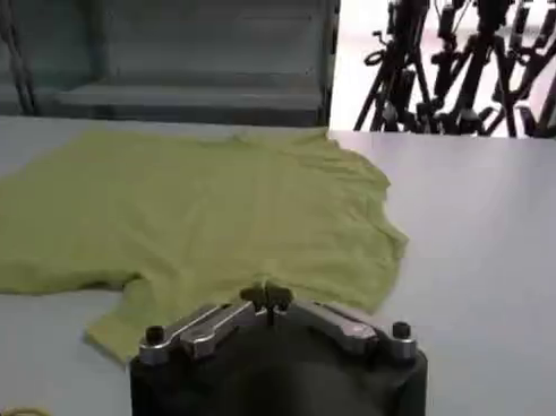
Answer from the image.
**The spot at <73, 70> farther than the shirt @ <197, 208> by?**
0.911 meters

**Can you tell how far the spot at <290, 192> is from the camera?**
0.470 meters

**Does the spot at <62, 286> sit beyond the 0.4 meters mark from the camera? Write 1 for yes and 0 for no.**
0

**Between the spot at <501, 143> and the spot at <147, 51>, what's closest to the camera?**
The spot at <501, 143>

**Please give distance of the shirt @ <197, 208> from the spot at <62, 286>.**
0.166 meters

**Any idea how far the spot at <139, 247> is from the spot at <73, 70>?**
1.283 meters

